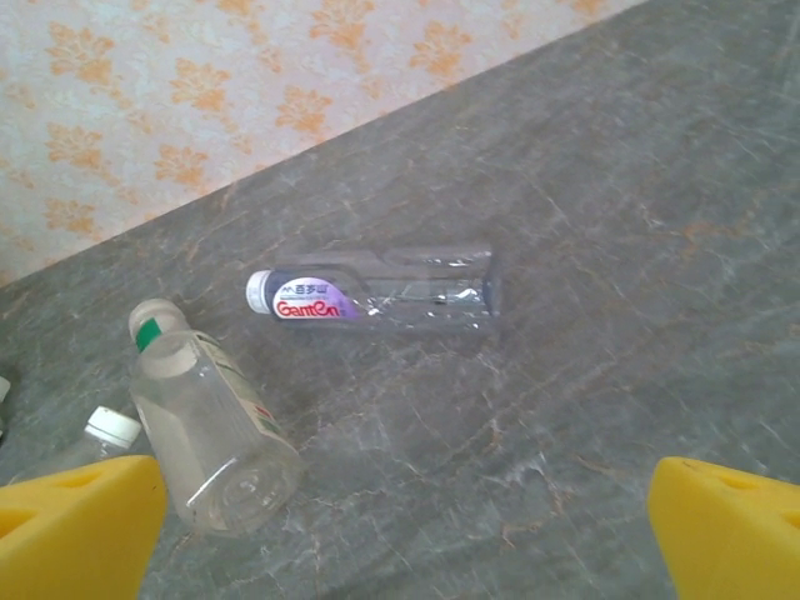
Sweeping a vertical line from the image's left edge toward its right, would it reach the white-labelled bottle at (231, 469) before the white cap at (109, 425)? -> no
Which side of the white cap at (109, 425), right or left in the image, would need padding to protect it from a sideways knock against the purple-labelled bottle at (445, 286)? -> right
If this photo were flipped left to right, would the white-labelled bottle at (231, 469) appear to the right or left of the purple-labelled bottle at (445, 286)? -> right
